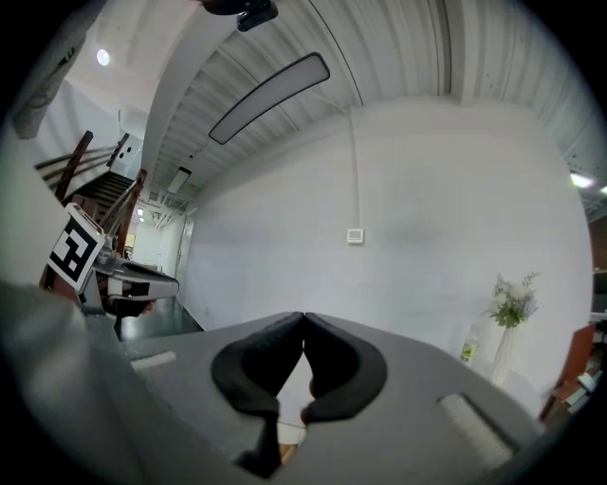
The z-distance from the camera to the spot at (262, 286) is 112.2 centimetres.
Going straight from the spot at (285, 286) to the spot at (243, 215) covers 95.1 centimetres.
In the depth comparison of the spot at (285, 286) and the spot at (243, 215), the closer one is the spot at (285, 286).
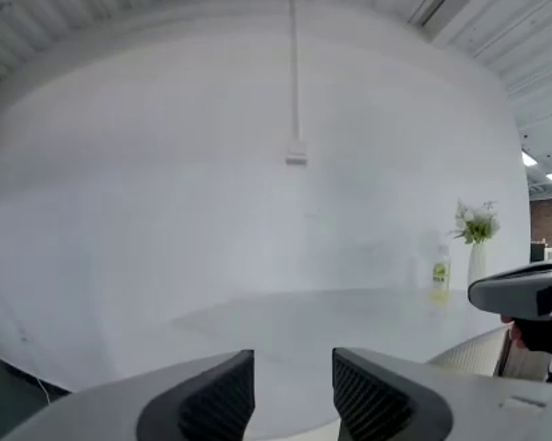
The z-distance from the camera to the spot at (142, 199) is 80.6 centimetres.
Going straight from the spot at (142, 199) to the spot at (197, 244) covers 32.1 centimetres.
